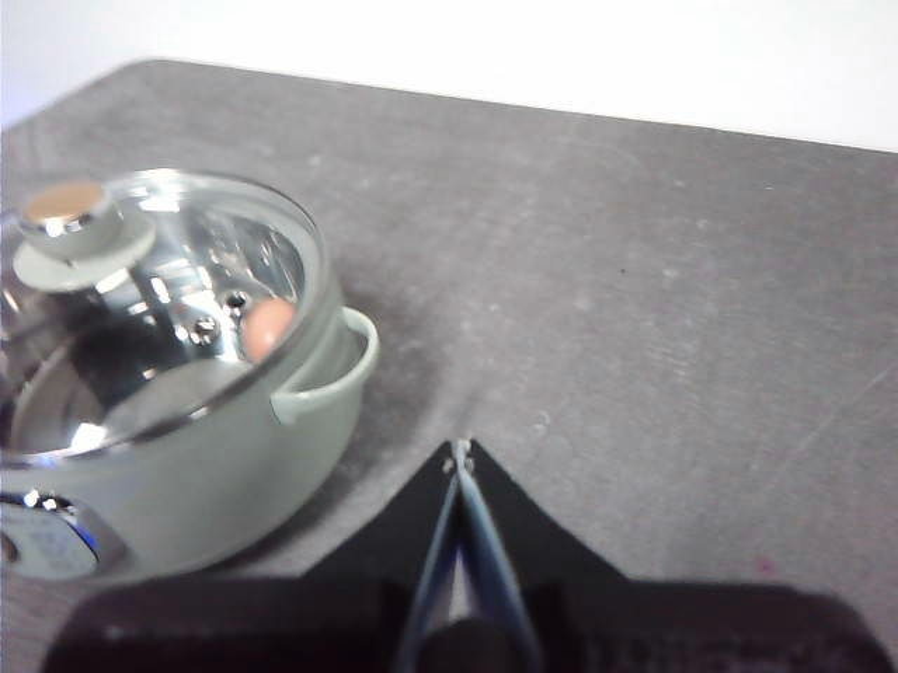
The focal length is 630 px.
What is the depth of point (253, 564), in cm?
37.8
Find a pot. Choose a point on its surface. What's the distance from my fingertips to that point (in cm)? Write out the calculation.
Where the fingertips would meet: pixel (459, 456), depth ~ 13.4 cm
Pot: pixel (184, 422), depth ~ 28.5 cm
Ahead = object depth - fingertip depth = 28.5 - 13.4 = 15.1 cm
Right of the fingertips ~ -12.4 cm
Down from the fingertips ~ 1.4 cm
Total distance = sqrt(ahead**2 + right**2 + down**2) = sqrt(15.1**2 + (-12.4)**2 + 1.4**2) = 19.6 cm
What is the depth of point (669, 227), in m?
0.60
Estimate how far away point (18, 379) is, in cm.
37.8
